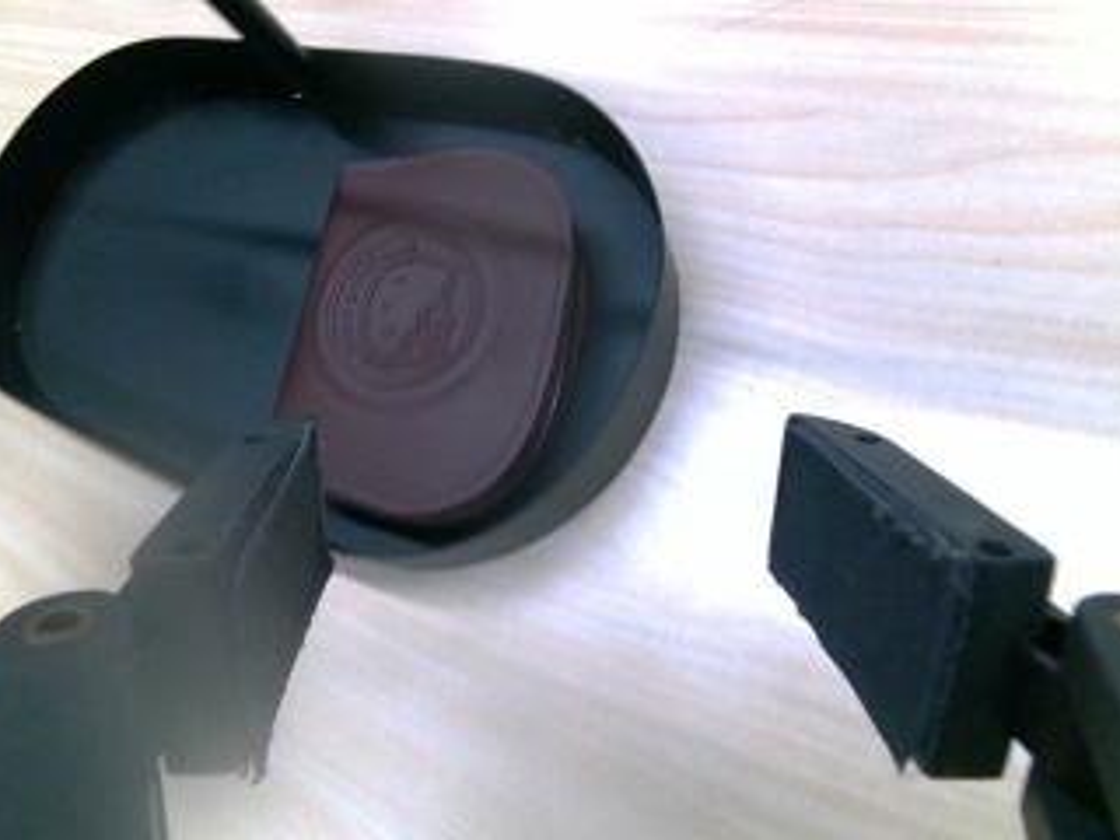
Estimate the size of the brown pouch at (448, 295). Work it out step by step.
Real size ≈ 11.0 cm
Edges: (387, 523), (488, 152)
Size in the image = sqrt((488 - 387)^2 + (523 - 152)^2) = 385 px
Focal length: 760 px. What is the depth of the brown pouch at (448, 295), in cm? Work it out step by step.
Depth = focal length * real size / size in the image = 760 * 11.0 / 385 = 21.7 cm
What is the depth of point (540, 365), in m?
0.197
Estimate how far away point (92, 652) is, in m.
0.063
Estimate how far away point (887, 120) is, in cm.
20.9
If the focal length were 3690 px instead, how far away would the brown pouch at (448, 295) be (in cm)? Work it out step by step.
Depth = focal length * real size / size in the image = 3690 * 11.0 / 385 = 105.4 cm
